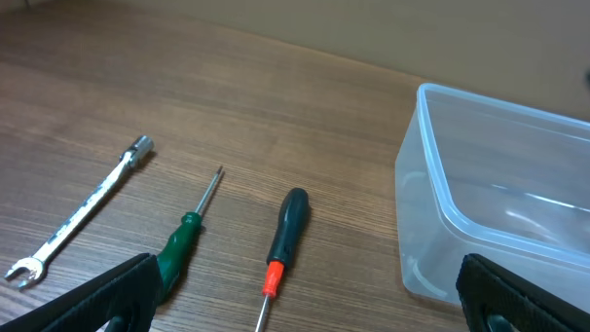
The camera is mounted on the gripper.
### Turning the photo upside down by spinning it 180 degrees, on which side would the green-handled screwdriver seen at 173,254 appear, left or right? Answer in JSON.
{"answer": "right"}

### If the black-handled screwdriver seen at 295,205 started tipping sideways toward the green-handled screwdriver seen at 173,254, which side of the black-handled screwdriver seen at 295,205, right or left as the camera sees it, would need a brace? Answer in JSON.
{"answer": "left"}

